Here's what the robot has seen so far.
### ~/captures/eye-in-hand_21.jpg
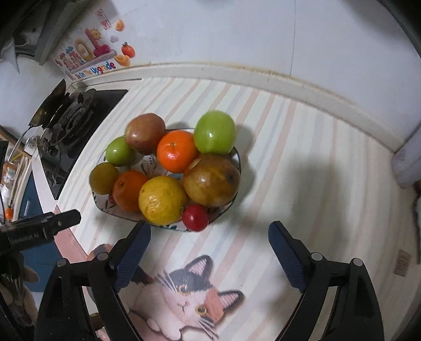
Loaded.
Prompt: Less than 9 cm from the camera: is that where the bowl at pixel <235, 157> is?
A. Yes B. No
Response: B.

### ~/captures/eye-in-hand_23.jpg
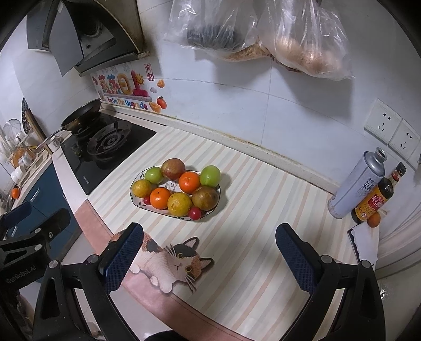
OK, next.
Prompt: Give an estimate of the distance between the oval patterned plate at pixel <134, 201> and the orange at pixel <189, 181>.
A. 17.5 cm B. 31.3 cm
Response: A.

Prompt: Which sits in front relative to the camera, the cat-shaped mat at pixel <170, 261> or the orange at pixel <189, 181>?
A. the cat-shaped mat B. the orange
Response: A.

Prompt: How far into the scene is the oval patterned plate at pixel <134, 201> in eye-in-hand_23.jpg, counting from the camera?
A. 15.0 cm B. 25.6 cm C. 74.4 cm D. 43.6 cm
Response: D.

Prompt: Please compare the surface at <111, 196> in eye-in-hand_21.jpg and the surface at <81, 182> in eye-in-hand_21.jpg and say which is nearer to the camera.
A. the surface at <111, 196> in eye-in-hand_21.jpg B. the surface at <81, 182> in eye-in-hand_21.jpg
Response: A.

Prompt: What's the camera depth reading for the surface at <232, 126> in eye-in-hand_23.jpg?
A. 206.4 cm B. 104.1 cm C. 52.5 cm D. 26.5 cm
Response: C.

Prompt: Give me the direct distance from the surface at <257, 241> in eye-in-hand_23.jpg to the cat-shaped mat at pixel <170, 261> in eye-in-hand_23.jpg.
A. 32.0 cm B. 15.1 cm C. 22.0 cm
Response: C.

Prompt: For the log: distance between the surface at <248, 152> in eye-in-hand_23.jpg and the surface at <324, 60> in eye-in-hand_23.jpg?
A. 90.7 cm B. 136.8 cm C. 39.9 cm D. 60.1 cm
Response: C.

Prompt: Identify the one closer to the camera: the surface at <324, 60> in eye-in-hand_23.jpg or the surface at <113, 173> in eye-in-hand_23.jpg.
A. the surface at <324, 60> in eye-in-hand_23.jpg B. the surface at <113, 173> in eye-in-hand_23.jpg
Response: A.

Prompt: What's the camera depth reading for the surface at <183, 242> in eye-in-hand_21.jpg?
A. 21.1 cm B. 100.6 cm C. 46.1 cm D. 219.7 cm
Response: A.

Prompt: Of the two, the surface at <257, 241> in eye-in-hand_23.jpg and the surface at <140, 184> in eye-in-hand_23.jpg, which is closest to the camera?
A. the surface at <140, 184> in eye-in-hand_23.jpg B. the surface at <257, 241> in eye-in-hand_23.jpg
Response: B.

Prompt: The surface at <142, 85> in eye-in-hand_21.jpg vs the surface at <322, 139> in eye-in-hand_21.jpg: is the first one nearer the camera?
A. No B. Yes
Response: A.

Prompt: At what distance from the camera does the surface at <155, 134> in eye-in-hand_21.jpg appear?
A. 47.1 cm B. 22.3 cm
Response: B.

